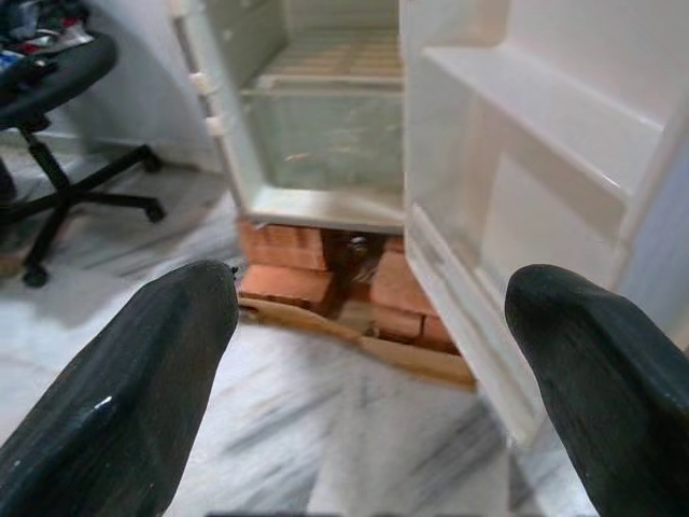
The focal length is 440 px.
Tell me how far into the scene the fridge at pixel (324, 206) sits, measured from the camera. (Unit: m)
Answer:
0.901 meters
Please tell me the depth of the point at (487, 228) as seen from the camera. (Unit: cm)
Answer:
53.1 centimeters
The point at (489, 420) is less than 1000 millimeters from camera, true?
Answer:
Yes
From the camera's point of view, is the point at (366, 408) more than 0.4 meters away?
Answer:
Yes
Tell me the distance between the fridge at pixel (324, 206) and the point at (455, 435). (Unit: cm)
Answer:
50.3 centimeters
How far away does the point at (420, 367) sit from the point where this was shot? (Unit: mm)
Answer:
869 millimeters
